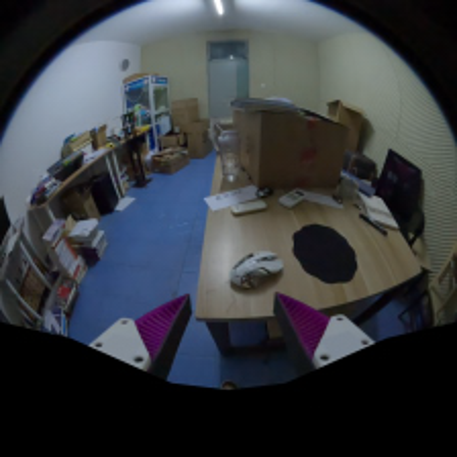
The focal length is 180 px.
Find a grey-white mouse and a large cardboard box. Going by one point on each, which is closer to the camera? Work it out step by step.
Grey-white mouse: at (256, 268), depth ≈ 36.5 cm
Large cardboard box: at (290, 143), depth ≈ 57.3 cm
Depths: 36.5 < 57.3
Closer: grey-white mouse
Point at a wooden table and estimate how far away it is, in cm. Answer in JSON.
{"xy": [307, 292], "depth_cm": 35.2}
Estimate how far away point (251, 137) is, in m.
0.64
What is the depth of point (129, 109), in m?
2.37
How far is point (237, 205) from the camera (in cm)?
59.0
